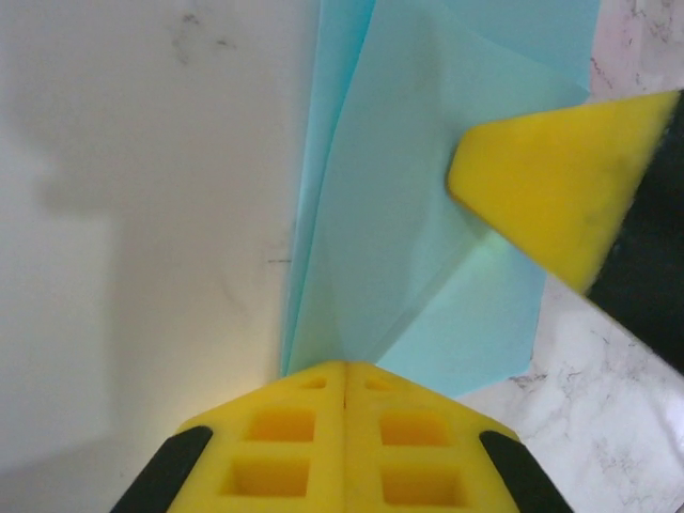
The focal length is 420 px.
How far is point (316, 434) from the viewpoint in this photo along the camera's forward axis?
62mm

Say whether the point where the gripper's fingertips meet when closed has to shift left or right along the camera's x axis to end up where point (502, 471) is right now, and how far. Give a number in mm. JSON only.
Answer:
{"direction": "right", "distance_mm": 20}

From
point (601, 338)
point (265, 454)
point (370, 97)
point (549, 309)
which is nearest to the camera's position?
point (265, 454)

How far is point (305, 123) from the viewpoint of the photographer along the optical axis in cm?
7.4

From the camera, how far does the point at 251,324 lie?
7.7cm

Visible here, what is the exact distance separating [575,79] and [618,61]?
31 millimetres

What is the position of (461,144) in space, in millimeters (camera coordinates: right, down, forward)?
(27, -25, 94)

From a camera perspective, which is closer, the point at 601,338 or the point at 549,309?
the point at 549,309

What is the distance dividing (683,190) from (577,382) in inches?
5.48

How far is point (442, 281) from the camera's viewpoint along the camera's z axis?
4.15 inches

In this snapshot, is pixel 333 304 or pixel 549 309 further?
pixel 549 309

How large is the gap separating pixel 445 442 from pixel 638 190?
50mm

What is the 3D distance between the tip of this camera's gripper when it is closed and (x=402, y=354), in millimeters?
17

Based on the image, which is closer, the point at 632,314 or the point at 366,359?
the point at 632,314

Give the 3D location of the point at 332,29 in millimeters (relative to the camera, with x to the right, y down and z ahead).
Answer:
(-1, -39, 72)

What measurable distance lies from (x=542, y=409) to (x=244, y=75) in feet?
0.530

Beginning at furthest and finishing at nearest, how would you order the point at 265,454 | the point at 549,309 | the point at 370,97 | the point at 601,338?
the point at 601,338 > the point at 549,309 > the point at 370,97 > the point at 265,454

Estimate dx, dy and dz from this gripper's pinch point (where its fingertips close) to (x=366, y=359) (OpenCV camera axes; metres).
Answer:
(0.005, -0.005, 0.002)

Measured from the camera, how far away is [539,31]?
10.5cm

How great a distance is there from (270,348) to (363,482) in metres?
0.035

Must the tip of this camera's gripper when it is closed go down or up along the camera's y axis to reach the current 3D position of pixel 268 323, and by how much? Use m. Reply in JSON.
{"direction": "up", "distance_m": 0.017}

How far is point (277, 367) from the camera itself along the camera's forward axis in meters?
0.082

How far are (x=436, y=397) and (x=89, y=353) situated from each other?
5.6cm

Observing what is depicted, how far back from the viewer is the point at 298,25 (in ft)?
0.226

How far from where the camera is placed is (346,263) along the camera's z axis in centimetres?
8.6

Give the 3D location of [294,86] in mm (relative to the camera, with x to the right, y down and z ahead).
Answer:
(-8, -29, 71)

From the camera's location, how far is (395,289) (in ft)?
0.316
